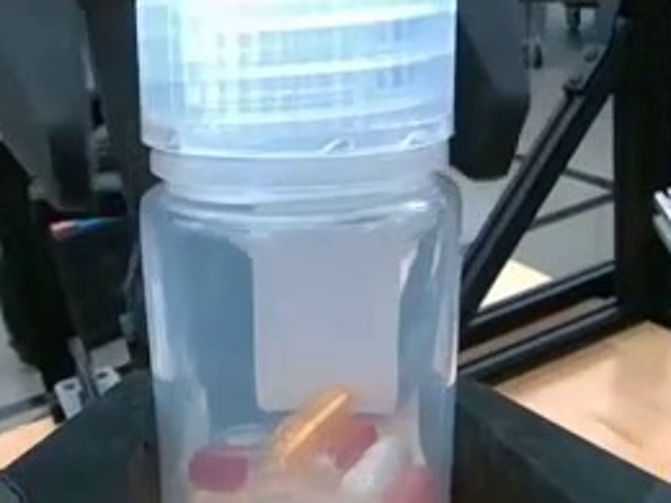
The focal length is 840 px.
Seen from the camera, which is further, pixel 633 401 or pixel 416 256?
pixel 633 401

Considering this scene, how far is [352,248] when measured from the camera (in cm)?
8.2

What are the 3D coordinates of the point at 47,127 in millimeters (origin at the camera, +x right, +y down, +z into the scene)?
(-28, -12, 79)

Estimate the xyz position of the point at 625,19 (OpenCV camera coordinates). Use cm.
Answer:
(19.0, -15.4, 59.2)

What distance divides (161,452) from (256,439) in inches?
0.52

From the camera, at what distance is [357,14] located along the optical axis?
0.07 meters

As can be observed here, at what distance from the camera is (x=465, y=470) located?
0.09m

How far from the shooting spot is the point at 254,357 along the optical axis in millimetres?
83

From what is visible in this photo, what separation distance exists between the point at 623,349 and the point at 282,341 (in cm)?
62.2

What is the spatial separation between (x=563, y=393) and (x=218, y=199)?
0.57m

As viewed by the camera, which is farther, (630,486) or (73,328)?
(73,328)

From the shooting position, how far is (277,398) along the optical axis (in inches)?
3.31

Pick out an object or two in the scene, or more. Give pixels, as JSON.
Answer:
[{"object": "clear medicine bottle", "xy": [303, 295]}]

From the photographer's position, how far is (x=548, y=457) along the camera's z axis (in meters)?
0.08

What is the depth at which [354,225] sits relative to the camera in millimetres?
81

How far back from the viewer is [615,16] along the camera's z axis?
0.59m

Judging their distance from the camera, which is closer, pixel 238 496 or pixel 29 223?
pixel 238 496
